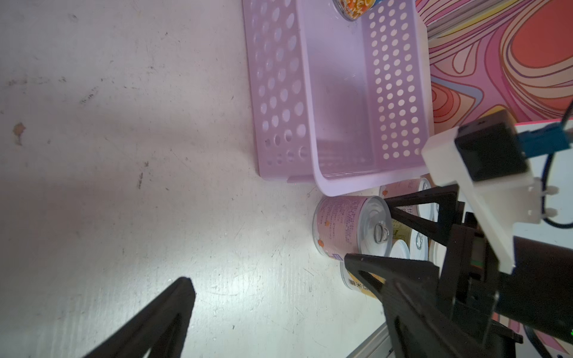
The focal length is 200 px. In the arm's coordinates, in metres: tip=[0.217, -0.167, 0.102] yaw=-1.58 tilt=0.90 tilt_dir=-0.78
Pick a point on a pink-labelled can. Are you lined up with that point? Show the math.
Pink-labelled can: pixel (337, 225)
Where the gripper would land, going straight down: (214, 253)
Gap right in the image ≈ 0.117 m
Gap up in the image ≈ 0.015 m
Image right, in the arm's axes = (cos(yaw), sin(yaw)) = (cos(-1.58), sin(-1.58)) = (-0.009, -1.000)
Image up, in the arm's axes = (-sin(yaw), cos(yaw)) = (1.000, -0.009)
Move = gap right · image right + gap up · image up = 0.117 · (-0.009, -1.000) + 0.015 · (1.000, -0.009) = (0.014, -0.117) m
Goal = tip + move = (0.217, -0.167) + (0.014, -0.117) = (0.231, -0.284) m
Distance to move = √(0.014² + (-0.117)²) = 0.118 m
Lined up (within 0.02 m)? 0.118 ≥ 0.02, so no
